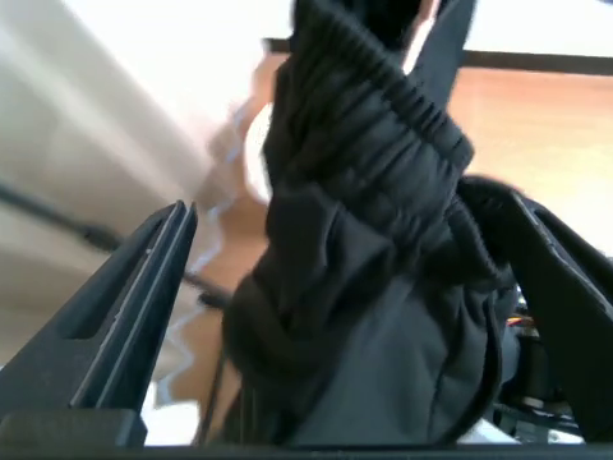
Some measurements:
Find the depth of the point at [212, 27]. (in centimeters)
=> Close to 118.9 cm.
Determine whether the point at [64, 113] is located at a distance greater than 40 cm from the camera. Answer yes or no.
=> Yes.
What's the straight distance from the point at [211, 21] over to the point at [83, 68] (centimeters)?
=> Close to 52.8 cm.
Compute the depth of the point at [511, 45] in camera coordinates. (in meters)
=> Somewhere near 1.338 m.
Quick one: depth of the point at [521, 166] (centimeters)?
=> I'd estimate 132.4 cm.
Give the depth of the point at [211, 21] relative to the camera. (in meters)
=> Close to 1.175 m.
